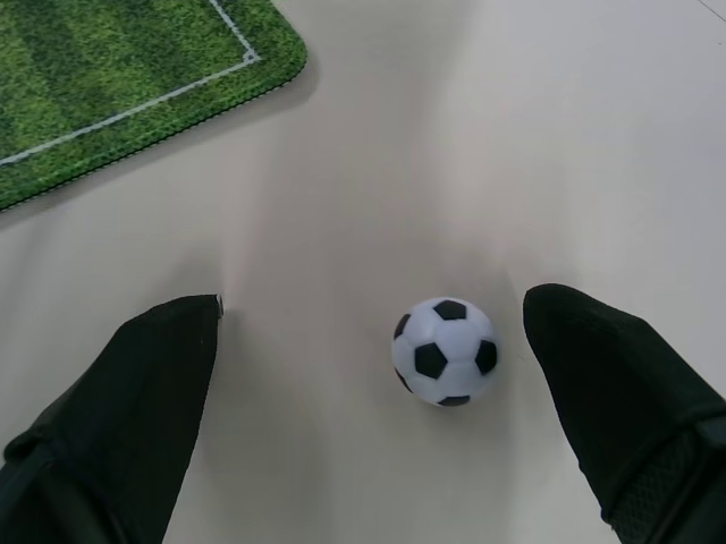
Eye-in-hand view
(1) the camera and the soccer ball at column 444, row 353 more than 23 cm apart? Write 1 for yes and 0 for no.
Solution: 0
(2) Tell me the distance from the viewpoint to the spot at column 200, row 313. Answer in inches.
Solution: 3.4 in
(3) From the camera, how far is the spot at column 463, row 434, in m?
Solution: 0.096 m
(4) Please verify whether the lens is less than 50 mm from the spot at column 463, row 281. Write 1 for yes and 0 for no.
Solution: 0
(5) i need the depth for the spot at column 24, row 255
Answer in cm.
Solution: 10.3 cm
